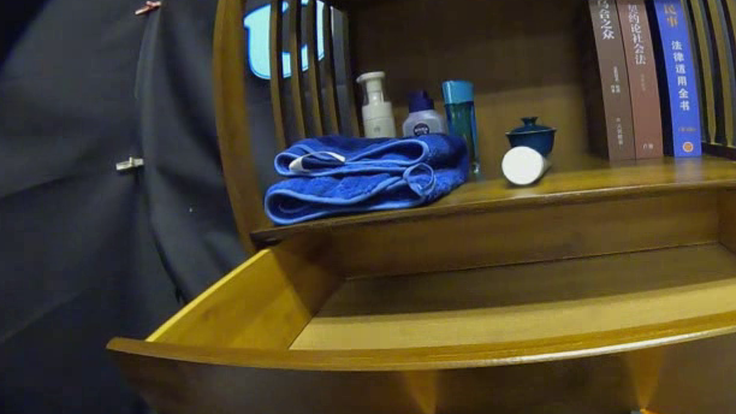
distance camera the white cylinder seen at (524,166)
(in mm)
Approximately 325 mm.
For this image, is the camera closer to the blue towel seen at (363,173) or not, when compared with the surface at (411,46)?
Yes
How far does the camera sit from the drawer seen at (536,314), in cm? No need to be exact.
I'd say 31 cm.
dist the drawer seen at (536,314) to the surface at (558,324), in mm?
That's roughly 26 mm.
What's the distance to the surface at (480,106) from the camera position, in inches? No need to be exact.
Roughly 24 in from the viewpoint.
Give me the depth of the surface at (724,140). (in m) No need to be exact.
Depth: 0.32 m.
